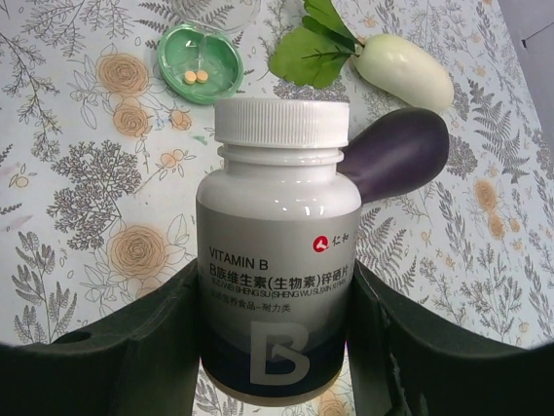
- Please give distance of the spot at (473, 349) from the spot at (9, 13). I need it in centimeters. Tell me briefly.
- The straight-line distance between the spot at (473, 349) and the spot at (9, 13) is 36.6 centimeters.
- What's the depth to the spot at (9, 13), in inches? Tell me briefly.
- Looking through the camera, the spot at (9, 13) is about 11.3 inches away.
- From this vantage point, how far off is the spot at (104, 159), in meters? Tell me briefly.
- From the lens, the spot at (104, 159) is about 0.289 meters away.
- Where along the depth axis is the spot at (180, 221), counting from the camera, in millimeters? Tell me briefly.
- Seen from the camera, the spot at (180, 221) lies at a depth of 300 millimeters.
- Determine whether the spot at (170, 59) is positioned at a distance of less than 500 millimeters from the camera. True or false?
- True
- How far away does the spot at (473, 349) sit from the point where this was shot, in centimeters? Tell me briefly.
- The spot at (473, 349) lies at roughly 6.4 centimeters from the camera.
